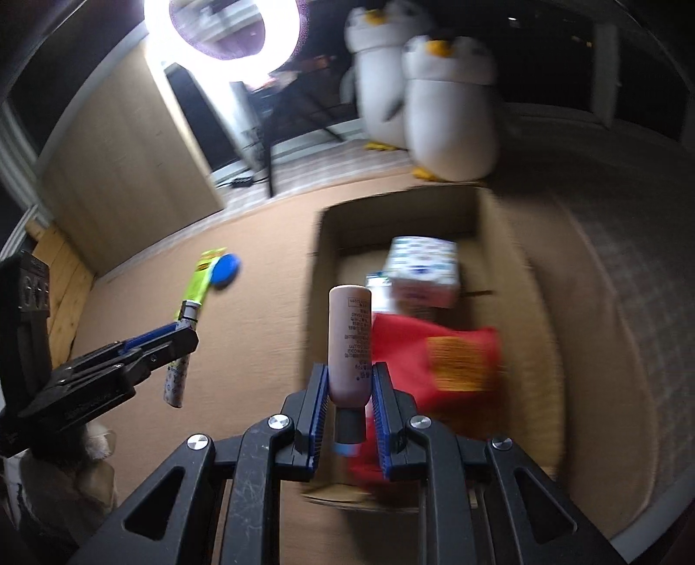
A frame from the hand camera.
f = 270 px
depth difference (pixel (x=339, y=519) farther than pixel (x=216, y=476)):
9.3 cm
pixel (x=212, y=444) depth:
6.4 cm
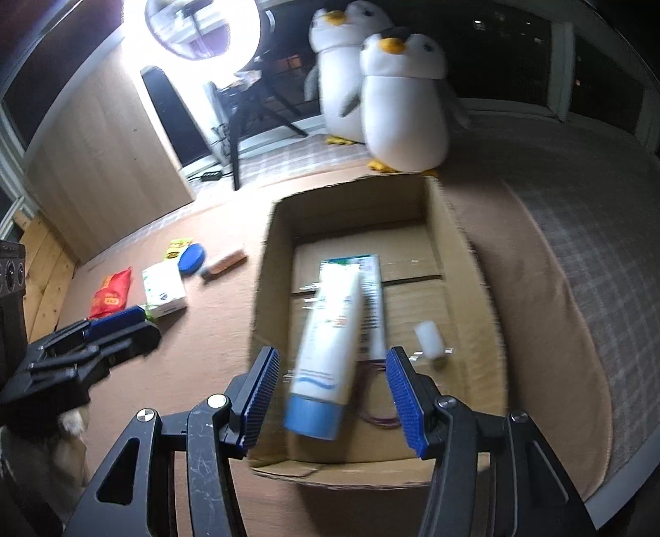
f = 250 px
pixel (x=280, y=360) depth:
21.6 cm
